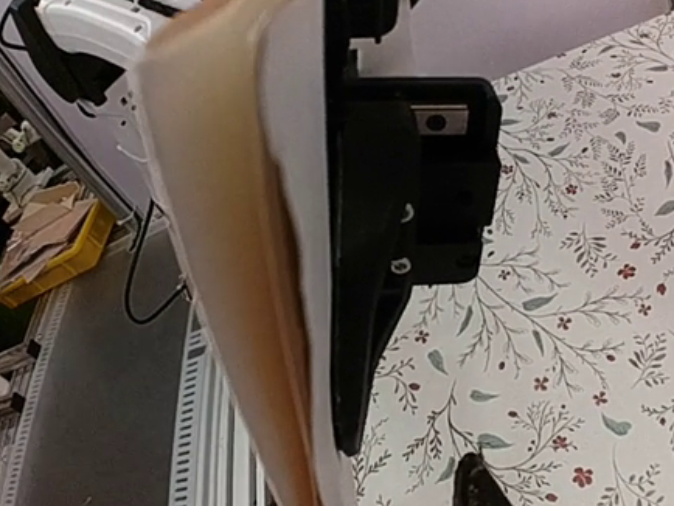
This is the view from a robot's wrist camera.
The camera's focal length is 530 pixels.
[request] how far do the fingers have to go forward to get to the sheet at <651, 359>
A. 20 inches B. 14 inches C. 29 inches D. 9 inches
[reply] D
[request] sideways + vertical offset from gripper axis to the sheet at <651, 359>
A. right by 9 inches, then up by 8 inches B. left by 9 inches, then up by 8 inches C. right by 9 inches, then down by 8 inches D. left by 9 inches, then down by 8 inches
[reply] C
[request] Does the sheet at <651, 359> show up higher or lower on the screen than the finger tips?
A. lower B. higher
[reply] B
